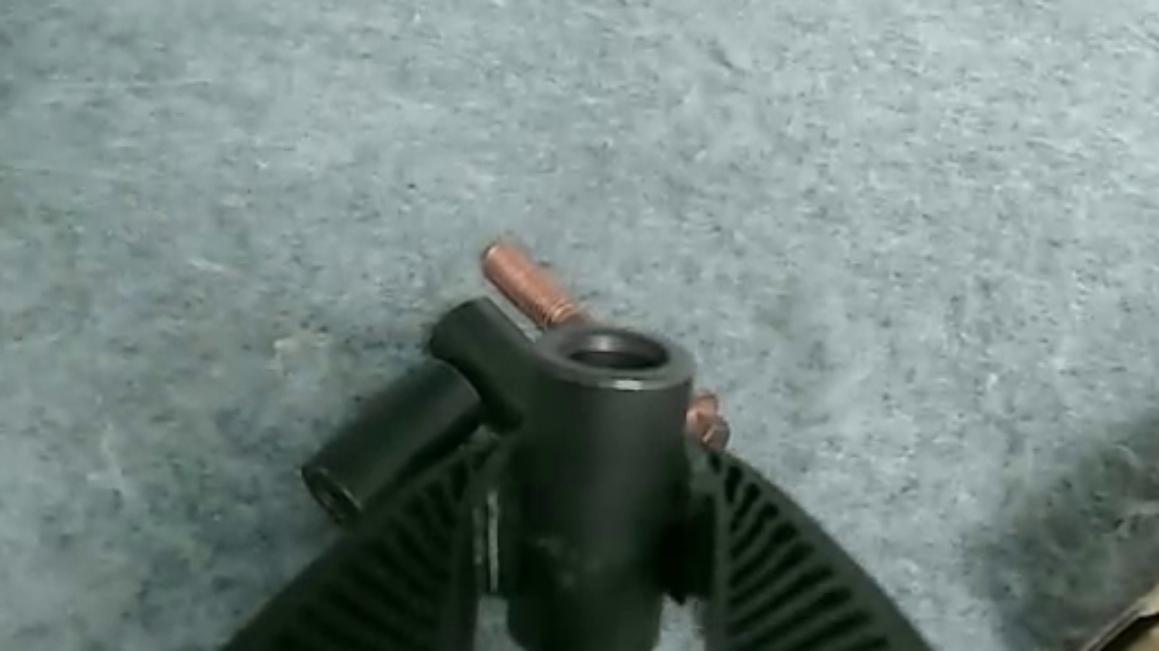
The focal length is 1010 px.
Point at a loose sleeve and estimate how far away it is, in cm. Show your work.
Position in the image: (388, 440)
Endpoints: (313, 496), (469, 381)
Span in pixels = √((469 − 313)² + (496 − 381)²) = 194 px
Real span ≈ 3.7 cm
Depth = focal length × real span / span in pixels = 1010 × 3.7 / 194 = 19.3 cm
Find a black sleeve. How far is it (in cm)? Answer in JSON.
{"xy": [579, 404], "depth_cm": 11.3}
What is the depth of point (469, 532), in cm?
10.8
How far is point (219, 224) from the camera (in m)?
0.24
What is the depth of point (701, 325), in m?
0.24
